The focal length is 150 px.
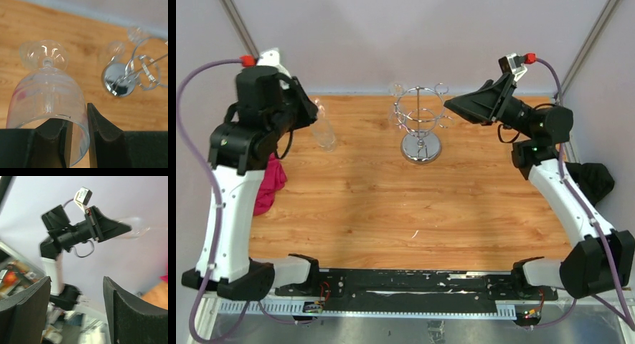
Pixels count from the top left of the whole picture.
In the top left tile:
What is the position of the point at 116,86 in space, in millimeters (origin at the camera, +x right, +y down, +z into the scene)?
(127, 12, 599)

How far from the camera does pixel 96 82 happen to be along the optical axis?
60.0cm

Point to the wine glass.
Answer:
[46, 91]

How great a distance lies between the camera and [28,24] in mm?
572

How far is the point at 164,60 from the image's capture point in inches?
28.81

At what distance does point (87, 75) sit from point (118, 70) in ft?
0.42

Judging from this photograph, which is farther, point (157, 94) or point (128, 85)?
point (157, 94)

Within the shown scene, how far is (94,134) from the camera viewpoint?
0.07 metres

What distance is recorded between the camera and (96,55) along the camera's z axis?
628 millimetres

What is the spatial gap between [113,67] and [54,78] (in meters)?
0.51

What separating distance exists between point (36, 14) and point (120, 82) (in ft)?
1.41

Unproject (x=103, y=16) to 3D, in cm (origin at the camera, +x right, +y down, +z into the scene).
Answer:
(8.8, -30.5, 68.3)

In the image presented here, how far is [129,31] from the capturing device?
70.7cm

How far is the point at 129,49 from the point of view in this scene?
683 mm

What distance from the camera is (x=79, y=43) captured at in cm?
61.8

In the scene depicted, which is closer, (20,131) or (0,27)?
(20,131)

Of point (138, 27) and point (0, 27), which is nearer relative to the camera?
point (0, 27)

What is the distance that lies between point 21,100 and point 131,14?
0.69m
